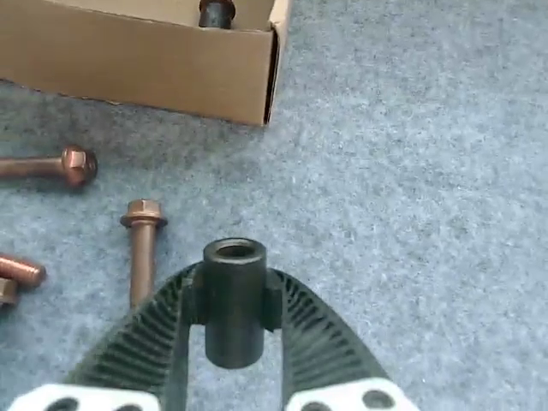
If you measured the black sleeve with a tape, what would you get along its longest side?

close to 3.9 cm

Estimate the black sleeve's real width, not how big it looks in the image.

Something like 2.0 cm.

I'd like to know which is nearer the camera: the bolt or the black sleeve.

The black sleeve.

